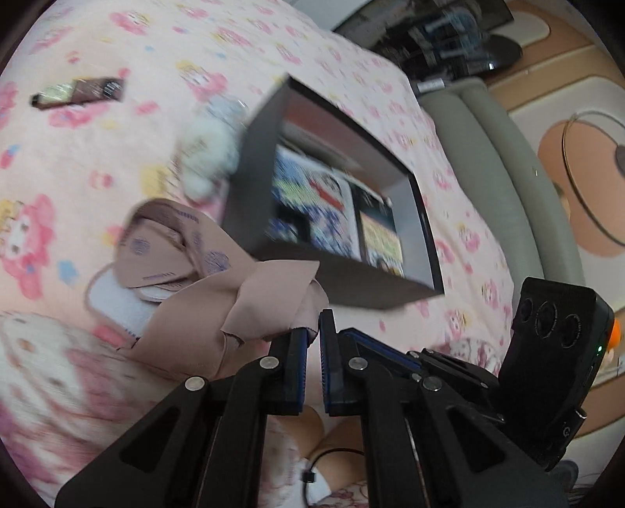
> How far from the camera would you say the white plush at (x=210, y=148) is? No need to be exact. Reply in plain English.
Roughly 201mm from the viewpoint.
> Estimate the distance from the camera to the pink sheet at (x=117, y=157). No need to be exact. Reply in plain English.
It's about 168mm away.
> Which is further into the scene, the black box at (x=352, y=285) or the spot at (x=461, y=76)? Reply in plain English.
That would be the spot at (x=461, y=76).
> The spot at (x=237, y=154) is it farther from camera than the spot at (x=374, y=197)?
no
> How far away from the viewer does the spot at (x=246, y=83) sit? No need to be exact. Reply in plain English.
That's 327mm.
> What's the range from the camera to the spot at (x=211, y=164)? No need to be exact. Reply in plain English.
It's 205mm away.
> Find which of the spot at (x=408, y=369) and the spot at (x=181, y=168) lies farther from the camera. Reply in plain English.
The spot at (x=181, y=168) is further.
